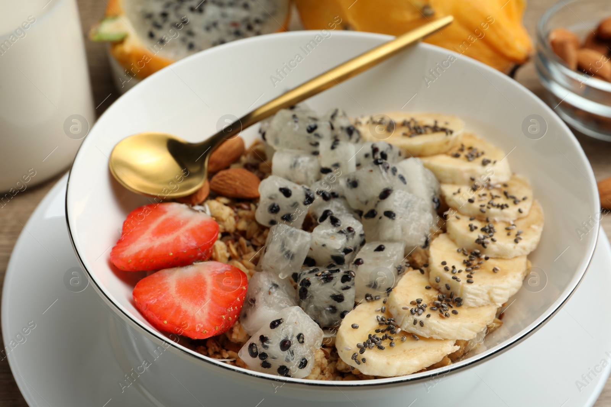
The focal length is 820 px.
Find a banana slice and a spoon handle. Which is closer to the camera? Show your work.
Banana slice: at (387, 354), depth ~ 23.4 cm
Spoon handle: at (330, 79), depth ~ 29.5 cm
Compare the depths: 23.4 < 29.5
Answer: banana slice
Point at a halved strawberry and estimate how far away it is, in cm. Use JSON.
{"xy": [192, 299], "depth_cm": 24.0}
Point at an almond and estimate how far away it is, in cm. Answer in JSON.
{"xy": [236, 184], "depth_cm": 28.0}
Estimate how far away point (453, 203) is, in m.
0.275
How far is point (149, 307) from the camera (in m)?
0.238
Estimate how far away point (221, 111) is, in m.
0.302
